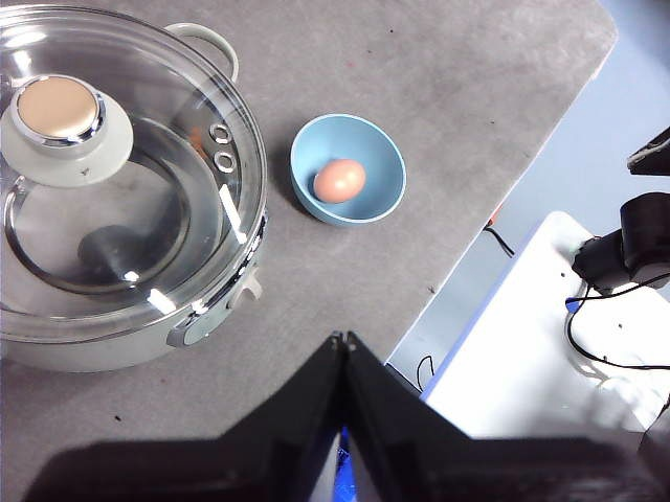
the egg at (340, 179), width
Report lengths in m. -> Roughly 0.05 m.
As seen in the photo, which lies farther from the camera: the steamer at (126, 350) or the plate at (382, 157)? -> The plate.
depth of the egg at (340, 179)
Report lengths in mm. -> Roughly 478 mm.
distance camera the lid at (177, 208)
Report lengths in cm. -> Roughly 40 cm.
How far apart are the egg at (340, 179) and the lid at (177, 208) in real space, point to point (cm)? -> Roughly 16 cm.
